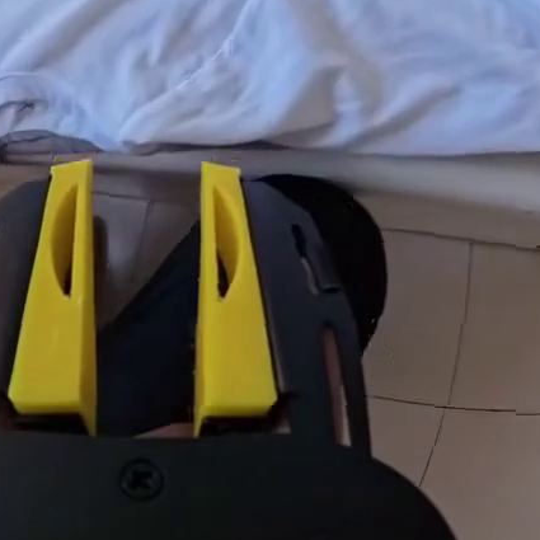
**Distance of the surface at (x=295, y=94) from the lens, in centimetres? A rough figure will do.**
Roughly 16 cm.

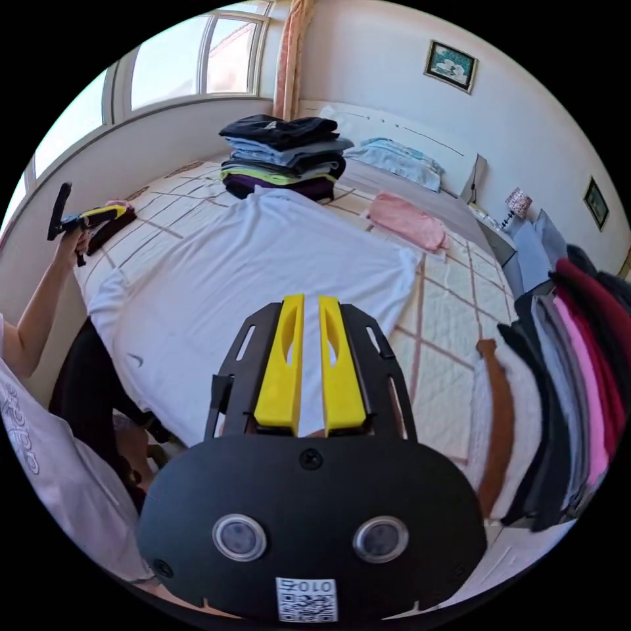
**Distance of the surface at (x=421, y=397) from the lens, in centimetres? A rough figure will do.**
Roughly 24 cm.

